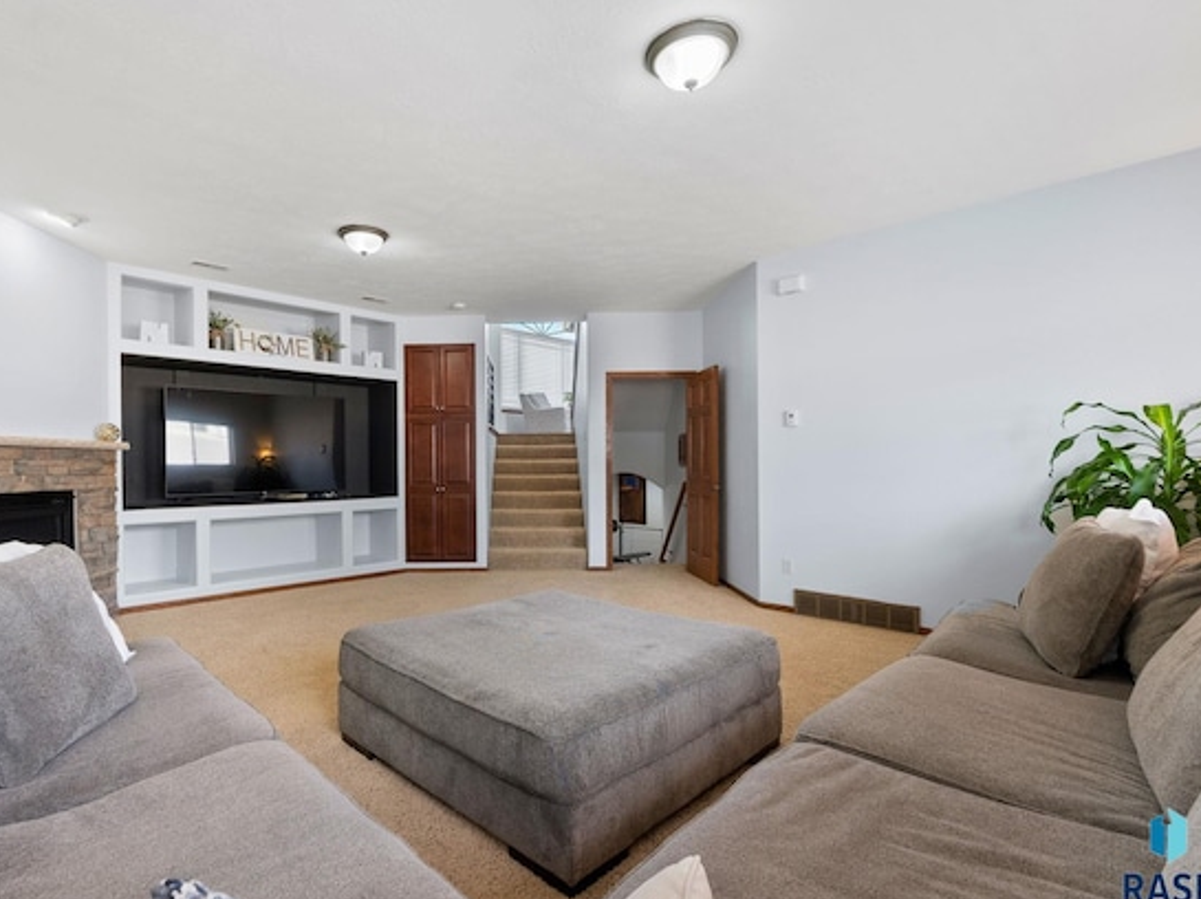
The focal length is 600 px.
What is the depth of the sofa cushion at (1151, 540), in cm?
187.9
